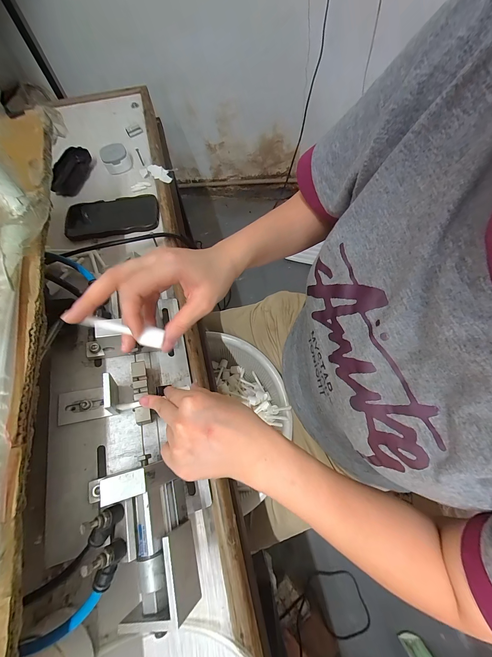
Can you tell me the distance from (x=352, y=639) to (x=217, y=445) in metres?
1.089

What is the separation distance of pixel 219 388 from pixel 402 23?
1206mm

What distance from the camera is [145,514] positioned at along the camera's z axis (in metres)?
0.219

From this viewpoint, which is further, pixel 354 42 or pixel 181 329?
pixel 354 42

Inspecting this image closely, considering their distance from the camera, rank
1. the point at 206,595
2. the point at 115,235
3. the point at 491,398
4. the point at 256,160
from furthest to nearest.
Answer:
the point at 256,160 → the point at 115,235 → the point at 206,595 → the point at 491,398

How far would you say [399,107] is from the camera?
0.562 feet

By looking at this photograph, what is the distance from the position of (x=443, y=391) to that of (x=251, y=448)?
0.149 m

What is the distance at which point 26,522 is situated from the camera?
10.80 inches

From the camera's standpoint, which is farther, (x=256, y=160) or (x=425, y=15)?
(x=256, y=160)

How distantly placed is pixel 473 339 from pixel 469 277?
0.037m

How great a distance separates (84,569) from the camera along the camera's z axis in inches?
7.30

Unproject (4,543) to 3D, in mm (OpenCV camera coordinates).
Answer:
(-165, 147, 170)

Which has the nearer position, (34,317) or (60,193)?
(34,317)

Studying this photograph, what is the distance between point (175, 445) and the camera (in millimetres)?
208

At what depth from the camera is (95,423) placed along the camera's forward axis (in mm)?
287

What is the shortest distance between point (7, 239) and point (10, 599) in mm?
294

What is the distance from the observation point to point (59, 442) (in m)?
0.271

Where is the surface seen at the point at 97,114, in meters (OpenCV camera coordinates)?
(-0.379, -0.547, 0.635)

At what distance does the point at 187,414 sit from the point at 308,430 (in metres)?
0.282

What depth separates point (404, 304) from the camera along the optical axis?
6.94 inches

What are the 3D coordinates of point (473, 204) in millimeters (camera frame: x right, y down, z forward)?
(134, -73, 146)

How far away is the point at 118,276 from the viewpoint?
20.5cm

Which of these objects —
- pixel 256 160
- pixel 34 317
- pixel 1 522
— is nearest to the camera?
pixel 1 522
